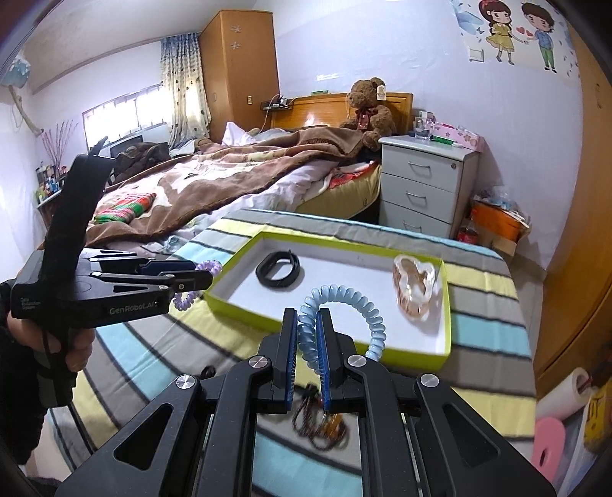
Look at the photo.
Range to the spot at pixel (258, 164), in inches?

45.0

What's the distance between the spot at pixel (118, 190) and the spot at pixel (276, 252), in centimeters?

176.2

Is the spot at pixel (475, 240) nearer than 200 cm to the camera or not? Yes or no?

yes

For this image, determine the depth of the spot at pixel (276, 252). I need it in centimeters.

33.9

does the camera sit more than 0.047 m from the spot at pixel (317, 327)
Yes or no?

yes

